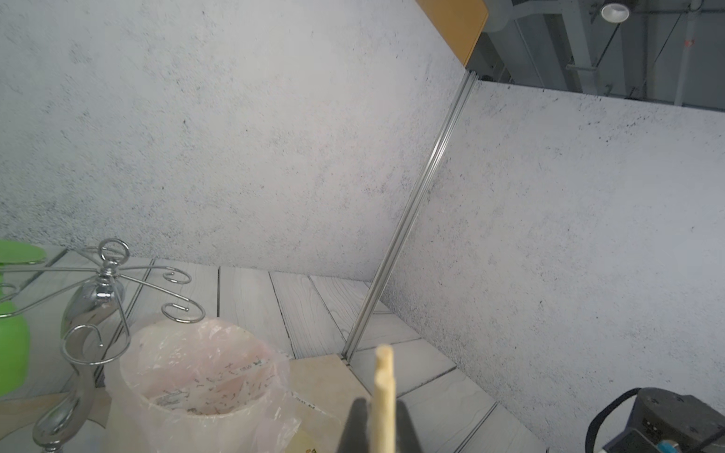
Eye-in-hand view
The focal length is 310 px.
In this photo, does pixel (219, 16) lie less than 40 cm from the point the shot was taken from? nope
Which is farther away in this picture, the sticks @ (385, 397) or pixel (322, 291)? pixel (322, 291)
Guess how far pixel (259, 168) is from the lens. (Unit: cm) approximately 64.5 cm
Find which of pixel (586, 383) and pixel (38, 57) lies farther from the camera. pixel (586, 383)
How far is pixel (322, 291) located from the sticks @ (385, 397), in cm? approximately 83.7 cm
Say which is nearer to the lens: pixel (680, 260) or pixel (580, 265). pixel (680, 260)
